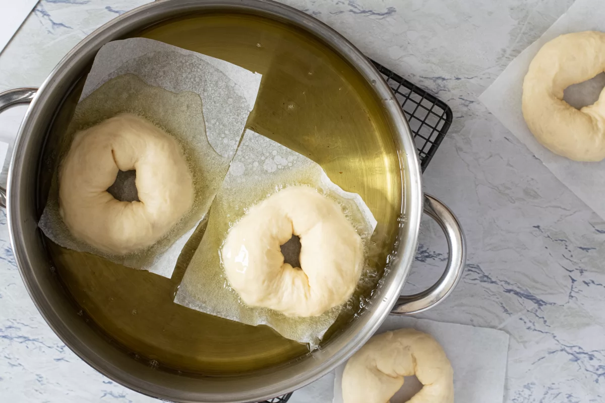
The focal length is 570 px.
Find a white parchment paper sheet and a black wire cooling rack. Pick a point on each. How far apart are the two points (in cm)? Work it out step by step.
White parchment paper sheet: at (173, 114), depth ≈ 40.9 cm
Black wire cooling rack: at (420, 114), depth ≈ 44.0 cm
Difference in the image plane ≈ 18.5 cm
Depth difference = 44.0 − 40.9 = 3.1 cm
Total distance = √(difference in the image plane² + depth difference²) = √(18.5² + 3.1²) = 18.8 cm
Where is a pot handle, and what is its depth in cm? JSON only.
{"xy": [451, 264], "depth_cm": 38.4}
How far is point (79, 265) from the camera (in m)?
0.41
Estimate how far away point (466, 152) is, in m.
0.45
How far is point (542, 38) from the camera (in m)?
0.44
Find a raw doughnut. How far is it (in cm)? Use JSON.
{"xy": [102, 173], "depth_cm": 38.4}
